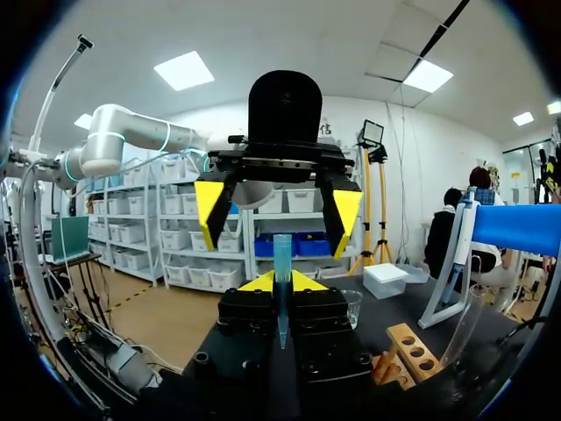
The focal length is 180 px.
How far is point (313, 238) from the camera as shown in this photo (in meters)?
2.042

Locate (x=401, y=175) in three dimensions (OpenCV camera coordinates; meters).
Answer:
(1.687, -0.426, 2.251)

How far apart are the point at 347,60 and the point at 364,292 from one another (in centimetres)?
221.8

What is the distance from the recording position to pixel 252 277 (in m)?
1.826

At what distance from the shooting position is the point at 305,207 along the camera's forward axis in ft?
5.984

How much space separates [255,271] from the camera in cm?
184.2

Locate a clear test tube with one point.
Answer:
(464, 326)

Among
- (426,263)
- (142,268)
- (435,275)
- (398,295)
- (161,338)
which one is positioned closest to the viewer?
(398,295)

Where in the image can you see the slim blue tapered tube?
(282, 256)

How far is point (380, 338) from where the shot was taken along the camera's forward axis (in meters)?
0.269

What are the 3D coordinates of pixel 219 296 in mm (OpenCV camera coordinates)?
(-748, 1045, 1868)

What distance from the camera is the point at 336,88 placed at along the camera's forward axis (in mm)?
2122

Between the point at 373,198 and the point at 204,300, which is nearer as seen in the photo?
the point at 204,300

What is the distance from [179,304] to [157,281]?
2.726ft

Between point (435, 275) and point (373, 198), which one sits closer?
point (435, 275)

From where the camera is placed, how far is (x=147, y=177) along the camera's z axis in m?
1.883

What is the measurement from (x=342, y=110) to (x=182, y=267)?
9.676 feet

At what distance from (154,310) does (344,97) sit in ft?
11.872

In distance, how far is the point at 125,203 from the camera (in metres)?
2.080
